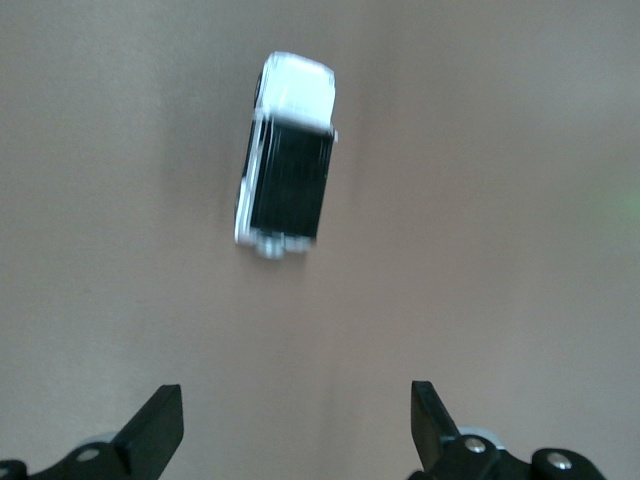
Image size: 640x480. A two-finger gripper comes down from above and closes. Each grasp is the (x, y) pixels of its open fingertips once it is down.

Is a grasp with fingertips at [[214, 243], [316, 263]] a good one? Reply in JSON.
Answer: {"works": false, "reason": "slips"}

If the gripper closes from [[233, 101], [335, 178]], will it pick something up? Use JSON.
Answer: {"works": true}

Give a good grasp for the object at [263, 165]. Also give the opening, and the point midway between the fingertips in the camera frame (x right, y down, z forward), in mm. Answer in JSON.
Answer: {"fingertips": [[229, 147], [331, 169]], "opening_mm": 71, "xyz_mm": [-27, -58, 262]}

